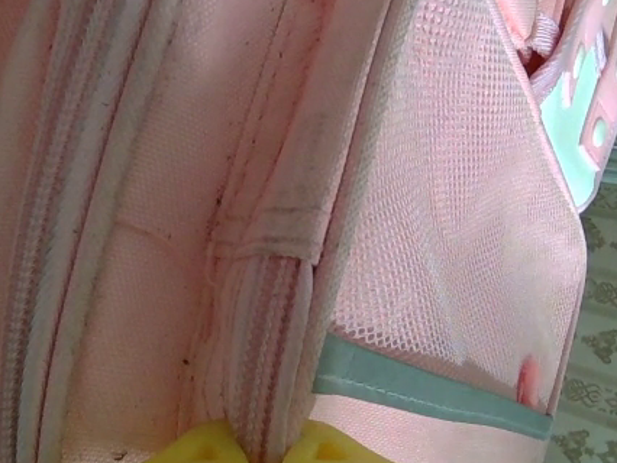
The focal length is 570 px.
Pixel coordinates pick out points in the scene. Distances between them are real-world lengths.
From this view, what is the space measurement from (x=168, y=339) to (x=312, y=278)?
0.032 m

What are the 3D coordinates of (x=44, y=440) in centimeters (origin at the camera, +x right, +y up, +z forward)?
(-4.1, -3.3, 8.3)

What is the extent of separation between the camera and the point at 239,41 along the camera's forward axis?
0.334 feet

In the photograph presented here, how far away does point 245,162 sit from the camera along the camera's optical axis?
10.4cm

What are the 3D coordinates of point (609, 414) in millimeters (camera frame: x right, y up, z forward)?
(387, -238, 757)

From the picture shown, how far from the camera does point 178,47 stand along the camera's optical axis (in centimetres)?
9.1

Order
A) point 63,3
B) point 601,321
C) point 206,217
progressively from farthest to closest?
point 601,321
point 206,217
point 63,3

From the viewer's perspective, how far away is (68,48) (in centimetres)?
8.0

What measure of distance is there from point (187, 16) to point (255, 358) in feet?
0.182

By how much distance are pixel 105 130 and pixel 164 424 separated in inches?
2.08

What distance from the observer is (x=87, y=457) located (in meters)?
0.088

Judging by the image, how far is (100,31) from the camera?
0.267 ft

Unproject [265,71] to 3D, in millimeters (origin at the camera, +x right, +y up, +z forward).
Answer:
(-8, 30, 108)

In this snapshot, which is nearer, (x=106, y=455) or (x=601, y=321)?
(x=106, y=455)

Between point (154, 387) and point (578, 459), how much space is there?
0.801 metres

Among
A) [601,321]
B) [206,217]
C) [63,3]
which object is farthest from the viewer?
[601,321]

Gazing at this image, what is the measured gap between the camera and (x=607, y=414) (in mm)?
758

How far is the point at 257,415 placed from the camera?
0.081 meters

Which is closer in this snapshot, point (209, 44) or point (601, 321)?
point (209, 44)

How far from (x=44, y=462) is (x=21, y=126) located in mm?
52

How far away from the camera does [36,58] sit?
0.268 ft

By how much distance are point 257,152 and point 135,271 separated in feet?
0.101

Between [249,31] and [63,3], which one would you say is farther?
[249,31]
